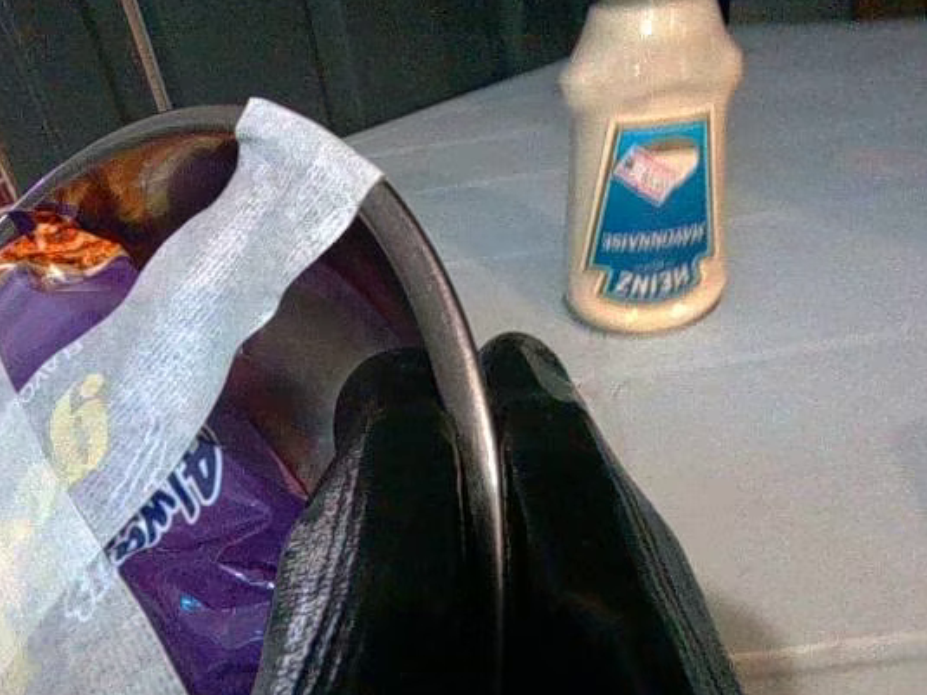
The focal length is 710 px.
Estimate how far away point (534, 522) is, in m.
0.062
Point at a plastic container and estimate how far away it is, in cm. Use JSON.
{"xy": [650, 78], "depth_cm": 22.0}
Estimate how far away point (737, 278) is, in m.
0.296
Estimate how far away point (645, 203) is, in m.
0.241
